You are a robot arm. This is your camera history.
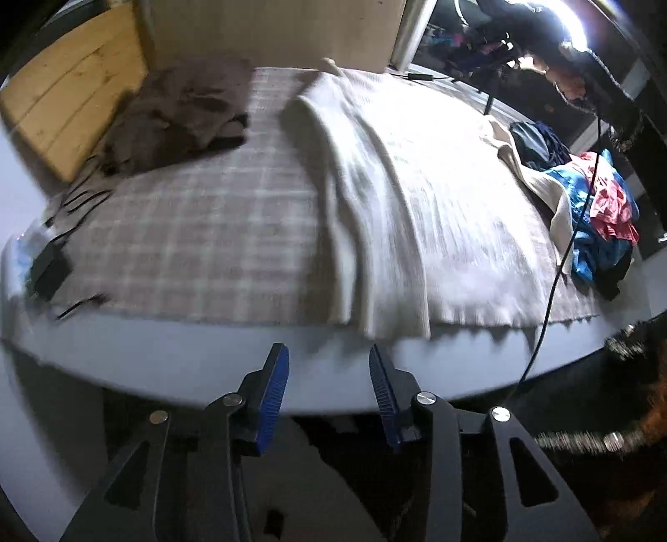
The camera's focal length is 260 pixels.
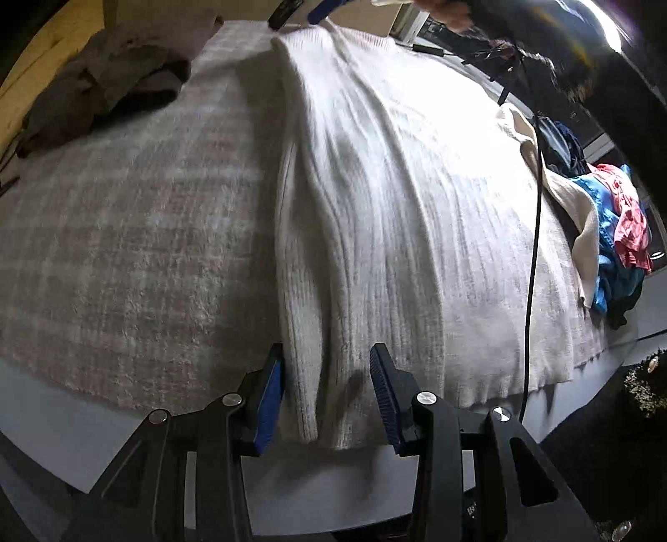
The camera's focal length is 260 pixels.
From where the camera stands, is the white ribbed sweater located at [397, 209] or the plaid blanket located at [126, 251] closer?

The plaid blanket is in front.

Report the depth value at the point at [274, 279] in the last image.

Depth: 0.132 meters.

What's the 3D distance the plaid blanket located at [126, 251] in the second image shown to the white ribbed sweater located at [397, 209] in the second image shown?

Just about 0.173 meters.

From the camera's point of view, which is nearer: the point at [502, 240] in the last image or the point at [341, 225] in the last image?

The point at [341, 225] in the last image is closer to the camera.

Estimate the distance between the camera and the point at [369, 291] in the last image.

About 0.133 meters from the camera.

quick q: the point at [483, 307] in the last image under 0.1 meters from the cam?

Nope

